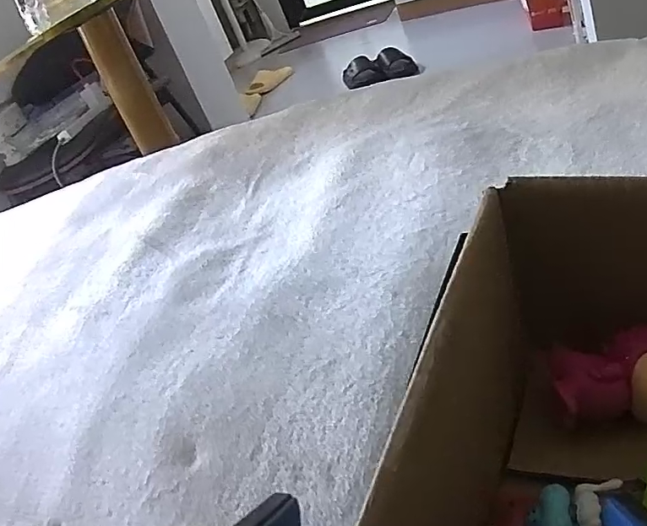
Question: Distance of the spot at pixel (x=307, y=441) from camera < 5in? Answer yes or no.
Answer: no

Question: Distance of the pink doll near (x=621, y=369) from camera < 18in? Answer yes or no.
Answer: yes

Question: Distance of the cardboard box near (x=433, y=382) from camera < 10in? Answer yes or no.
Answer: yes

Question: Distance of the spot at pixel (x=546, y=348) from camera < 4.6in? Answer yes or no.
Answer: no

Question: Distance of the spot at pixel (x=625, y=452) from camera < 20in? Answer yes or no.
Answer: yes

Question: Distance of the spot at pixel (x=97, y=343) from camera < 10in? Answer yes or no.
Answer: no

